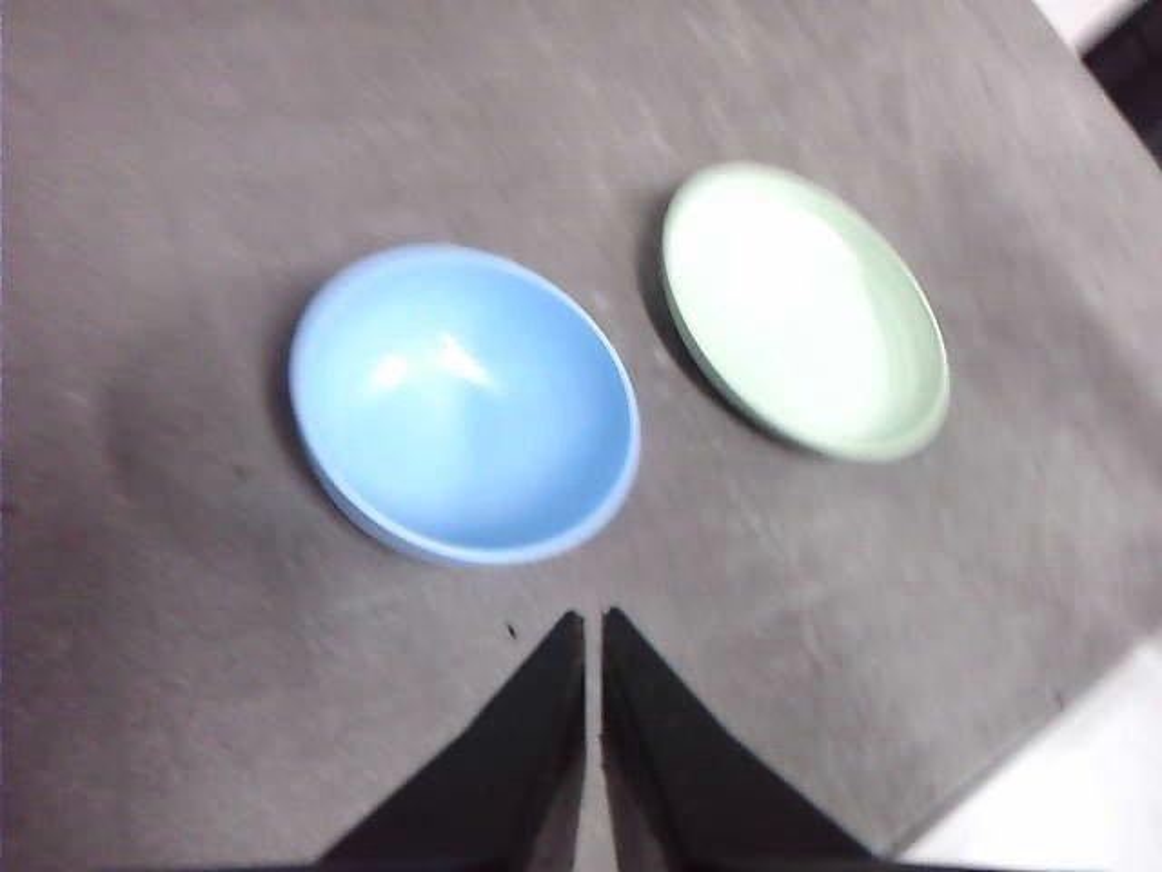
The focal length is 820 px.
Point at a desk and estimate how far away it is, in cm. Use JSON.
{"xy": [166, 164], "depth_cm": 36.5}
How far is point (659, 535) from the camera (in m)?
0.393
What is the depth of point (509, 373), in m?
0.373
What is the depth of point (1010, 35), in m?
0.881
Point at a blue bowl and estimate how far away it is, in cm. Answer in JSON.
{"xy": [467, 406], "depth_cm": 36.5}
